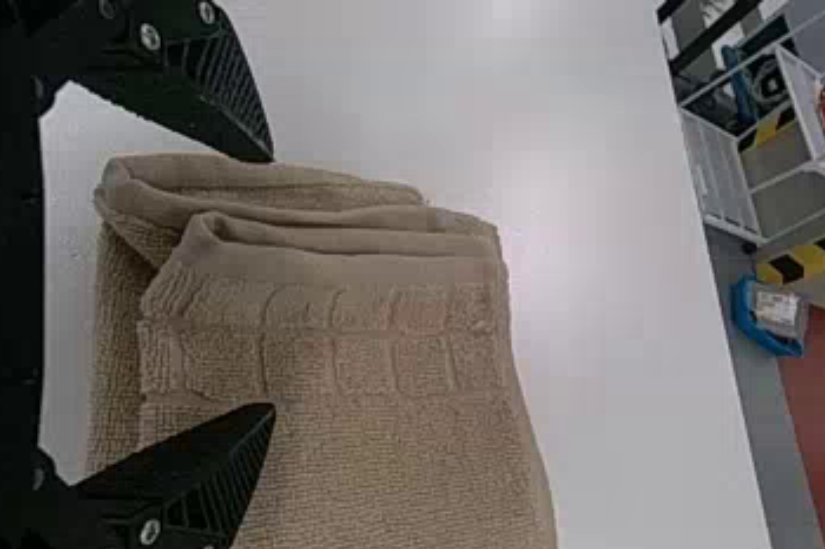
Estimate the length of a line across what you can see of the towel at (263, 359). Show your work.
Real size: about 19.8 cm
Opposite edges: (97, 359), (512, 359)
Size in pixels = 512 - 97 = 415 px
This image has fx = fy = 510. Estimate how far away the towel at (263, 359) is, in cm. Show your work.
Depth = focal length * real size / size in pixels = 510 * 19.8 / 415 = 24.3 cm
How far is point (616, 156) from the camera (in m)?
0.464
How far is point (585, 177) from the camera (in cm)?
42.9
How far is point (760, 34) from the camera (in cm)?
239.6
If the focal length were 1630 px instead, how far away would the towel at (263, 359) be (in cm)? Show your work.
Depth = focal length * real size / size in pixels = 1630 * 19.8 / 415 = 77.8 cm
